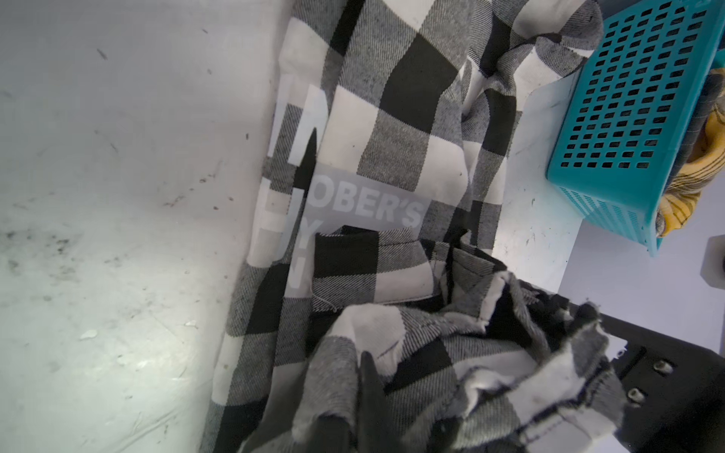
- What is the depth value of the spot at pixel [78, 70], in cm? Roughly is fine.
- Estimated at 8 cm.
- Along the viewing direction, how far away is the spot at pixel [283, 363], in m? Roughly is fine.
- Close to 0.13 m.
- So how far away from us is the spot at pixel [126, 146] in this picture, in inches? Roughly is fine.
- That's 4 in.
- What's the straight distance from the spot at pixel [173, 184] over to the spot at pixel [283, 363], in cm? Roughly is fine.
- Roughly 9 cm.
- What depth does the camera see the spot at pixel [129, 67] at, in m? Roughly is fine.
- Depth: 0.09 m.
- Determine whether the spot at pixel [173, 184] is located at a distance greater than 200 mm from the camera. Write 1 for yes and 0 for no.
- 0
